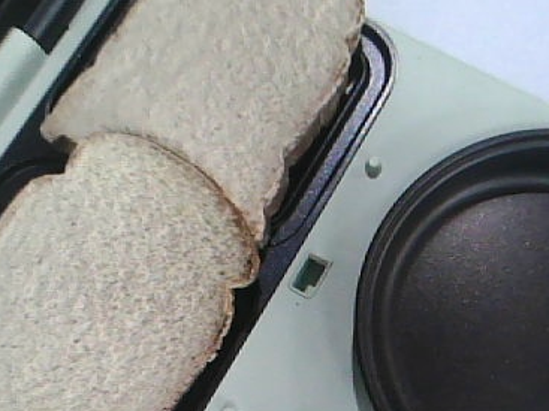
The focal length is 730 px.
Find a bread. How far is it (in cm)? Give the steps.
Location: (225, 63)
Edge pixels: (128, 11), (323, 120)
Size in the image = √((323 − 128)² + (120 − 11)²) = 223 px
Actual size ≈ 10.1 cm
Depth = focal length × actual size ÷ size in the image = 730 × 10.1 ÷ 223 = 33.1 cm
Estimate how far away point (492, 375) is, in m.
0.306
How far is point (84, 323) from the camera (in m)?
0.295
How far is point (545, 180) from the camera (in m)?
0.323
